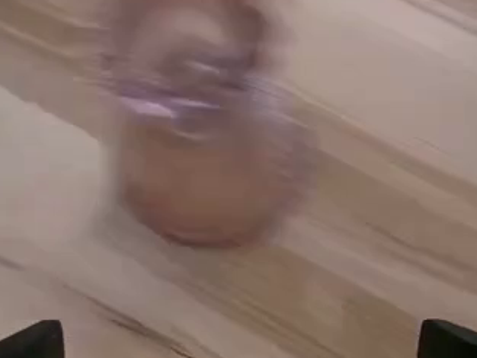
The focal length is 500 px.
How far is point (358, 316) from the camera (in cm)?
17.5
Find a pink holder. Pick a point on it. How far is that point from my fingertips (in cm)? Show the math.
Where the fingertips would meet: pixel (250, 337), depth ≈ 10.9 cm
Pink holder: pixel (203, 124), depth ≈ 18.5 cm
Forward = object depth − fingertip depth = 18.5 − 10.9 = 7.6 cm
Right of the fingertips ≈ -1.0 cm
Down from the fingertips ≈ -6.7 cm
Straight-line distance = √(forward² + right² + down²) = √(7.6² + (-1.0)² + (-6.7)²) = 10.2 cm
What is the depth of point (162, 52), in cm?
18.9
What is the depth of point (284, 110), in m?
0.183
